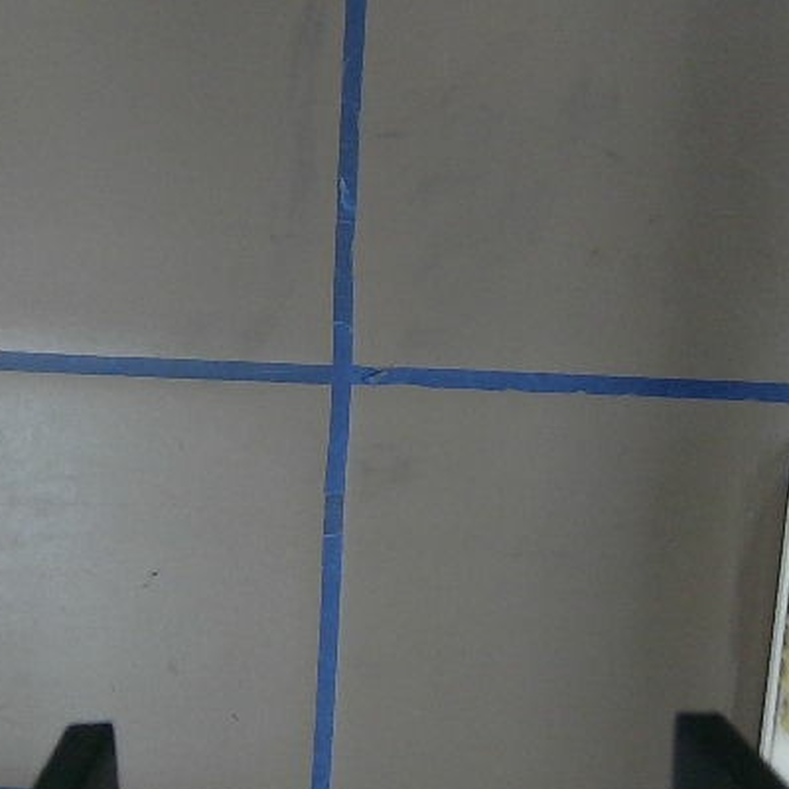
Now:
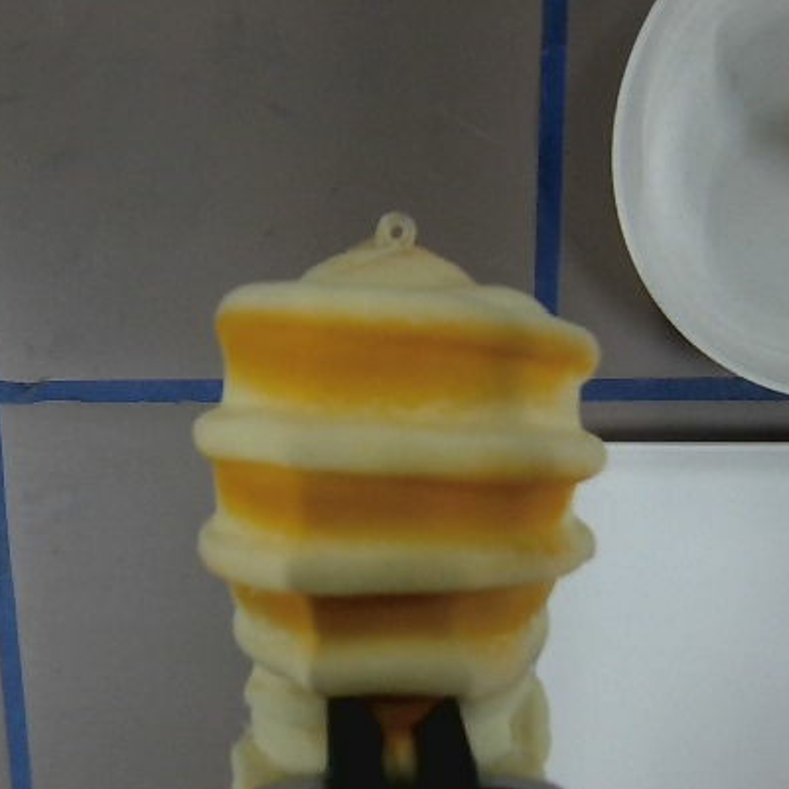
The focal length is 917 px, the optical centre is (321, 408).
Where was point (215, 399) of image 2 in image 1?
[533, 389]
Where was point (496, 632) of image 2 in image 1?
moved
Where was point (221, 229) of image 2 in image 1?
[555, 249]
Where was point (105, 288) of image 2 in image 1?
[453, 292]
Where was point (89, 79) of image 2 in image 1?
[461, 123]
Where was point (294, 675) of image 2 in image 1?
moved
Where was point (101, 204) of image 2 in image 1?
[459, 223]
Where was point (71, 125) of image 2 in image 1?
[442, 158]
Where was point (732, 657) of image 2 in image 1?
out of view
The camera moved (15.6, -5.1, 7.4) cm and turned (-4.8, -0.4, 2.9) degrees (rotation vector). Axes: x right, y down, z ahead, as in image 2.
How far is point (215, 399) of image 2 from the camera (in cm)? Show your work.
Same point in image 1: (533, 389)
Lens distortion: small
Without the rotation = (533, 389) rotated by (4.8, 0.4, -2.9) degrees = (538, 301)
Parallax in x = 538 − 215 = 323 px
Pixels from centre = 538 − 321 = 217 px
Depth = (focal length × move right − pixels from centre × move ahead) ÷ parallax = (917 × 15.6 − 217 × 7.4) ÷ 323 = (14305.2 − 1605.8) ÷ 323 = 12699.4 ÷ 323 = 39.3 cm
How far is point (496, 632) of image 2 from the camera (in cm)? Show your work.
Same point in image 1: it moved, so can't triangulate
Depth ≈ 13.8 cm
